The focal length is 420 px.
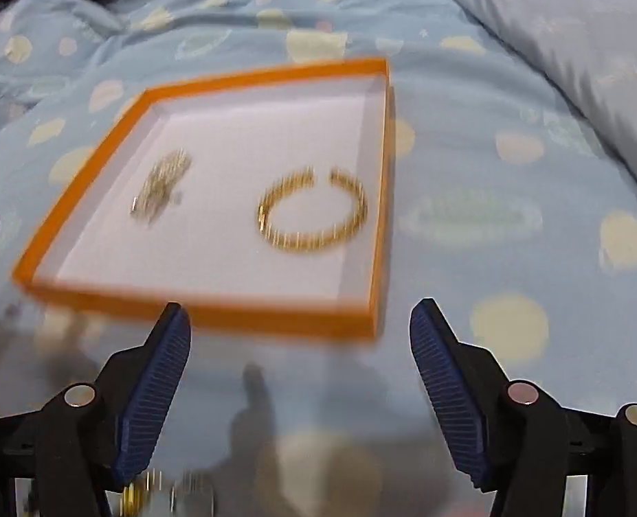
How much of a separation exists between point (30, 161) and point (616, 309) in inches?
18.81

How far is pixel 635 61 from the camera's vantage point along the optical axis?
220 mm

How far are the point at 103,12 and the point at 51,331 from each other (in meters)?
0.482

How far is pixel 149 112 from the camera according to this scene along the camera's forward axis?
1.067 ft

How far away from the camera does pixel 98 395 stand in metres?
0.074

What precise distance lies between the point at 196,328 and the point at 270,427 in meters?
0.060

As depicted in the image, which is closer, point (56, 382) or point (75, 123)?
point (56, 382)

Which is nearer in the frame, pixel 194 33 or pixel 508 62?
pixel 508 62

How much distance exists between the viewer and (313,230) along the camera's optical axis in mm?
226

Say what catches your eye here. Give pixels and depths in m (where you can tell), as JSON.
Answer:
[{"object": "pearl bracelet", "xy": [159, 187]}, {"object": "open gold bangle", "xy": [313, 208]}, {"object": "orange-rimmed white box", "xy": [201, 309], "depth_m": 0.173}]

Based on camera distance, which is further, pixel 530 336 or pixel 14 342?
pixel 14 342

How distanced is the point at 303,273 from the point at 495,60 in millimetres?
227

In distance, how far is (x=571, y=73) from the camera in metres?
0.236

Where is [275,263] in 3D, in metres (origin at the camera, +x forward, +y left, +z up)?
(0.216, 0.022, -0.003)

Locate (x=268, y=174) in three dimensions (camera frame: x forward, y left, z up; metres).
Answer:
(0.263, 0.032, 0.053)

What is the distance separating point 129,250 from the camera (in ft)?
0.797

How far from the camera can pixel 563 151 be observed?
222 mm

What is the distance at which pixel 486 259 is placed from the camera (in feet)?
0.630
